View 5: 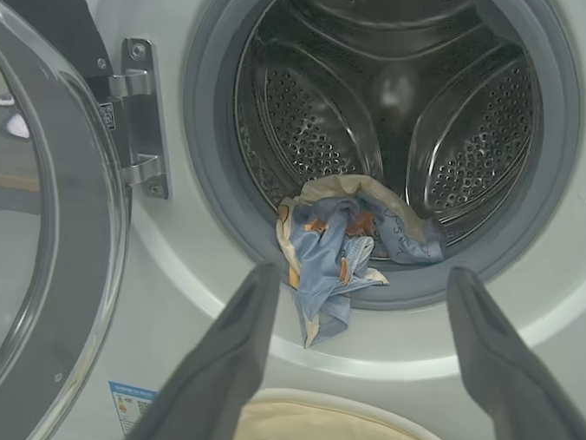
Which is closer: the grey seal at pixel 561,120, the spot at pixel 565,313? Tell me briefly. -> I'd say the grey seal at pixel 561,120.
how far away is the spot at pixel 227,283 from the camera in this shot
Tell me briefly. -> Its depth is about 0.475m.
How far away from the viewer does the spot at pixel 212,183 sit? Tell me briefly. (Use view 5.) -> The depth is 0.422m.
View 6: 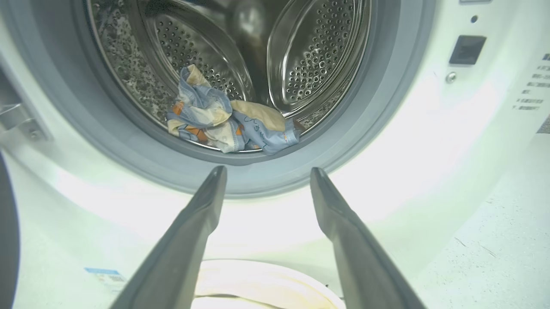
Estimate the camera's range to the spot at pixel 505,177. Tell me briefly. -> Approximately 0.205m.
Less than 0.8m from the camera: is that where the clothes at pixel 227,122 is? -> yes
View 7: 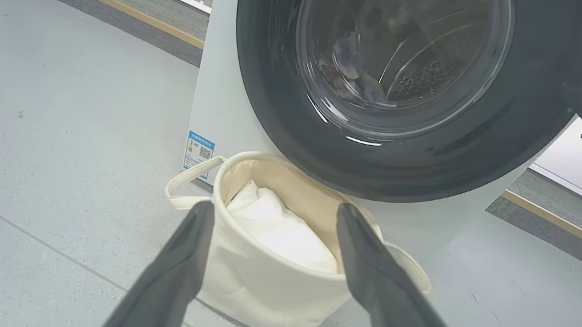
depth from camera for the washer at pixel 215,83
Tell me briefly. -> Looks like 0.627m.
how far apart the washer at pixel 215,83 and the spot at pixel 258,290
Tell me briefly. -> My estimate is 0.401m.
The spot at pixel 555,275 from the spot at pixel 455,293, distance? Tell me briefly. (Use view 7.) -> roughly 0.541m
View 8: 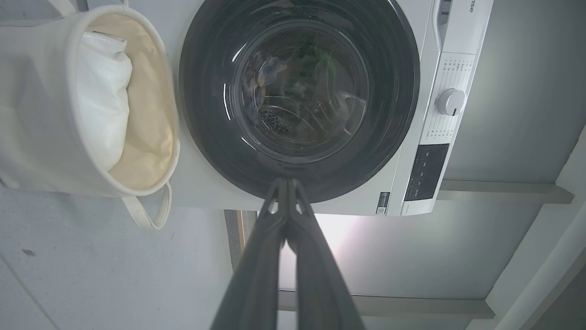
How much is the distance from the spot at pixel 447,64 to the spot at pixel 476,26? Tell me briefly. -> The distance is about 0.082m.
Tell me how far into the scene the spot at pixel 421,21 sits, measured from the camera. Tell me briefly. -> That's 0.410m.
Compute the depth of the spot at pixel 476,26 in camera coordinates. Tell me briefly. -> Around 0.408m.
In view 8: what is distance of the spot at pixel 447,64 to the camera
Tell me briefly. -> Somewhere near 0.441m.
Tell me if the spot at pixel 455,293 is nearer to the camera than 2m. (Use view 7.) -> yes
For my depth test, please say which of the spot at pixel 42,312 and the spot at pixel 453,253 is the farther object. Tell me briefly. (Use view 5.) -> It would be the spot at pixel 453,253.
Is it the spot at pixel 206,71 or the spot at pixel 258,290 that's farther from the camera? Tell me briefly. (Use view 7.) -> That would be the spot at pixel 206,71.
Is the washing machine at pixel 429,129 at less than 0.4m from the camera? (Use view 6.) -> yes
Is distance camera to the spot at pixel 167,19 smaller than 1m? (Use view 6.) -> yes
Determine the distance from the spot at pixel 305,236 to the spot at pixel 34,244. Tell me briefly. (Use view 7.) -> About 0.505m.
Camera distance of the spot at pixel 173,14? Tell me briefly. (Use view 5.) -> Somewhere near 0.362m.
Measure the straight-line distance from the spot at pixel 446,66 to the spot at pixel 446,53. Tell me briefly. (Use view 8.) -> About 0.026m, straight-line.
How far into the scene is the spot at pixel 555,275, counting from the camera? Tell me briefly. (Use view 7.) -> The camera is 1.052m from the spot at pixel 555,275.
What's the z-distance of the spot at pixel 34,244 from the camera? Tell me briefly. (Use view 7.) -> Maybe 0.535m.
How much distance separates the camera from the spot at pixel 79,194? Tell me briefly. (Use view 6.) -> Maybe 0.262m.
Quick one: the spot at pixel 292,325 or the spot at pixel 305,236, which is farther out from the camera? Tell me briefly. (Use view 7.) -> The more distant is the spot at pixel 305,236.
